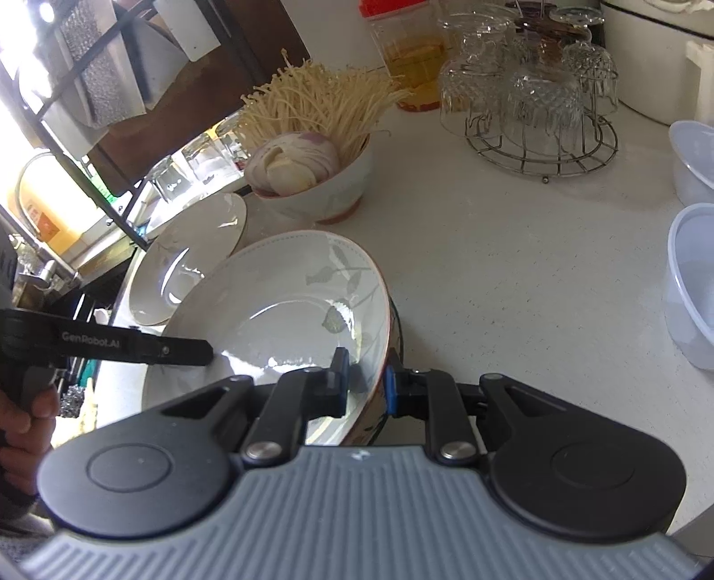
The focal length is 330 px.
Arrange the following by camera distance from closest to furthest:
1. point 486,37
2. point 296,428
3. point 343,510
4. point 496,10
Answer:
point 343,510
point 296,428
point 486,37
point 496,10

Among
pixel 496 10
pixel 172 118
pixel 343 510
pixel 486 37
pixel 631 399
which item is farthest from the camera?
pixel 172 118

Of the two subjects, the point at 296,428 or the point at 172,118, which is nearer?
the point at 296,428

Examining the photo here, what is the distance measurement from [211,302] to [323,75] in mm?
240

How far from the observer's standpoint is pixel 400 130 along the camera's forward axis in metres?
0.384

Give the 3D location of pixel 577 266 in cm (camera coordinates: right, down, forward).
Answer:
(15.4, -0.5, 20.0)

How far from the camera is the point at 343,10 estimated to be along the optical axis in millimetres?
357

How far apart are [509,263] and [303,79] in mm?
251

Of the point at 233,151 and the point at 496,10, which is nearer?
the point at 496,10

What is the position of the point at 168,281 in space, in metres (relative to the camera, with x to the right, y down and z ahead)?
(-0.240, 0.010, 0.360)

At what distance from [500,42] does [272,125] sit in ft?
0.701

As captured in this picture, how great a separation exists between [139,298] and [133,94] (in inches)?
9.72

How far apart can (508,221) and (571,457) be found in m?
0.229

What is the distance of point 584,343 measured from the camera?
168mm

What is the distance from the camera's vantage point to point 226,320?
0.688 feet

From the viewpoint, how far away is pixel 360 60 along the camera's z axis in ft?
1.381

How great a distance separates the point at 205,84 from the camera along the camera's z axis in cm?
34.6

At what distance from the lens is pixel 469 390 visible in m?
0.088

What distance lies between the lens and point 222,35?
259 millimetres

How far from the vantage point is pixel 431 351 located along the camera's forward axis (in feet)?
0.672

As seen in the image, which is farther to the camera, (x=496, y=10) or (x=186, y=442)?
(x=496, y=10)

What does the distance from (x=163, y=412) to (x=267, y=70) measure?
0.420m

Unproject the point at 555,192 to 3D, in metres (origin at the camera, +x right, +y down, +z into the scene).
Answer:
(0.168, -0.069, 0.245)
